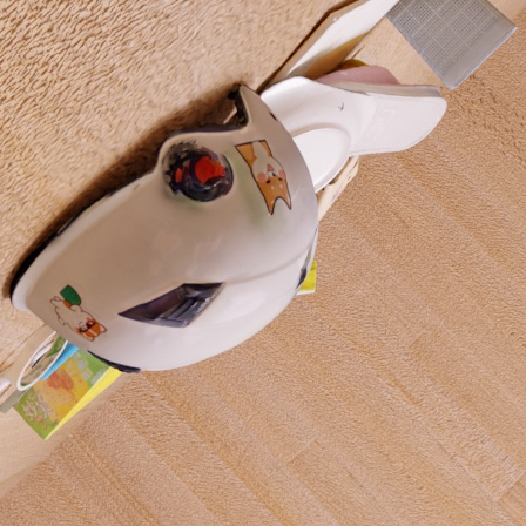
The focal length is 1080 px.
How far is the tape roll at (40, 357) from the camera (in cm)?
113.4
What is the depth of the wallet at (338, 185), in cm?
142.0
